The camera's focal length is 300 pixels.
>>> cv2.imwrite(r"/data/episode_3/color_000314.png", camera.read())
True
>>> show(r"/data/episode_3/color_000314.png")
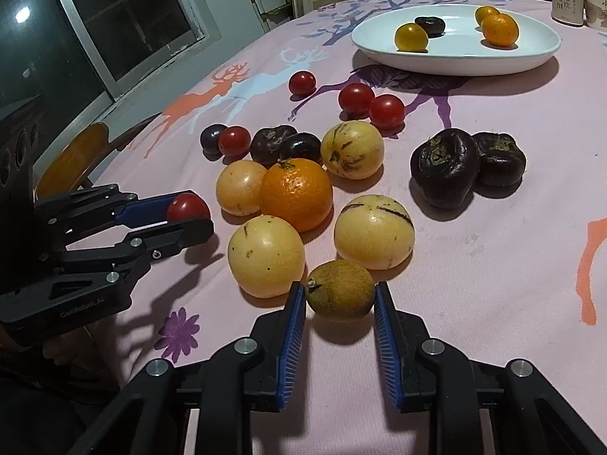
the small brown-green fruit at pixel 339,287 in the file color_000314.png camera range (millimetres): 111
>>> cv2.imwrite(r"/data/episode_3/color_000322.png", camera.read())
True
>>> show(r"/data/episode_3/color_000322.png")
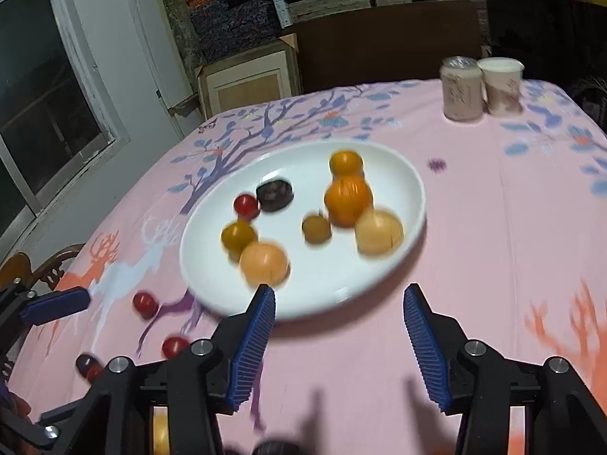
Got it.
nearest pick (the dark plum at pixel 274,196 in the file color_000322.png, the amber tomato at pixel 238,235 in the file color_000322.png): amber tomato
